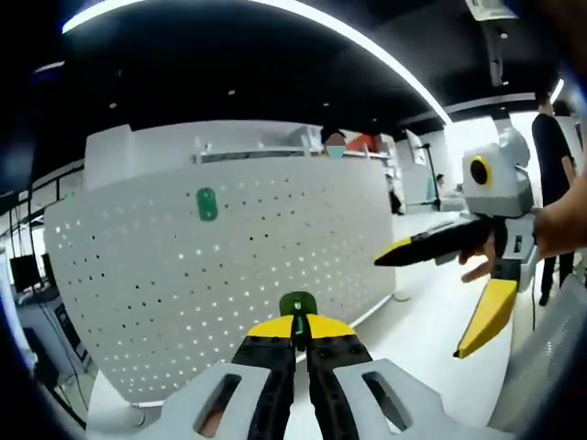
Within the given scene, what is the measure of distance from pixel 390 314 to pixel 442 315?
134 millimetres

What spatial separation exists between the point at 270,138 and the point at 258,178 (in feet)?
10.05

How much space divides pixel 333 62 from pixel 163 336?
288.6 centimetres

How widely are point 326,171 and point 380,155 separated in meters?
4.25

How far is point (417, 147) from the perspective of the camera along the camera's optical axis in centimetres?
171.7

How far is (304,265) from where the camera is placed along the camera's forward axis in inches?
12.74

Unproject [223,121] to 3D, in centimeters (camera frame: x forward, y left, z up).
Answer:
(257.8, 113.8, 159.9)

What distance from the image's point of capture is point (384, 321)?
38.0cm

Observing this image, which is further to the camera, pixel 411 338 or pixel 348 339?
pixel 411 338

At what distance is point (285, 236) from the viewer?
0.998 feet

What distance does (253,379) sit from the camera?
47mm

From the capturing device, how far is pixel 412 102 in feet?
9.66

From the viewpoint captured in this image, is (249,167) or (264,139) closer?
(249,167)

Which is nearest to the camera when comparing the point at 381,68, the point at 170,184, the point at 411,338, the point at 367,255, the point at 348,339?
the point at 348,339

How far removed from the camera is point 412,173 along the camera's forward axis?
457.3 cm

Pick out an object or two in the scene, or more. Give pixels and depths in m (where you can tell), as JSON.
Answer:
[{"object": "green hook", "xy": [298, 310], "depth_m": 0.116}, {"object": "white perforated mounting plate", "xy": [239, 285], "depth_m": 0.264}, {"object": "person", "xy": [552, 183]}]

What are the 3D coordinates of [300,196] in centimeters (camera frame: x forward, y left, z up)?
(31.9, -0.6, 4.5)

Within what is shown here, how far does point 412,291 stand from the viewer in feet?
1.52
